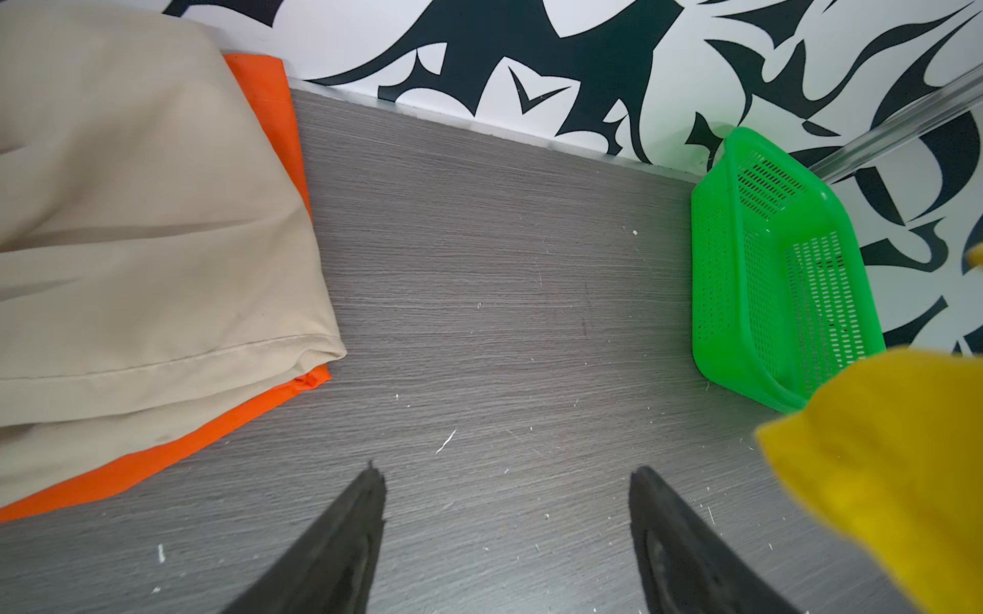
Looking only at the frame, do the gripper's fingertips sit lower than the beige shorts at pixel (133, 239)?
yes

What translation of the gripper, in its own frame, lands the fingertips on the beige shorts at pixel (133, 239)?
left: 21.5 cm, then up: 2.4 cm, then forward: 13.6 cm

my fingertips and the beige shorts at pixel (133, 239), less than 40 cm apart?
yes

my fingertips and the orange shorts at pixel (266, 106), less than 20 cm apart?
no

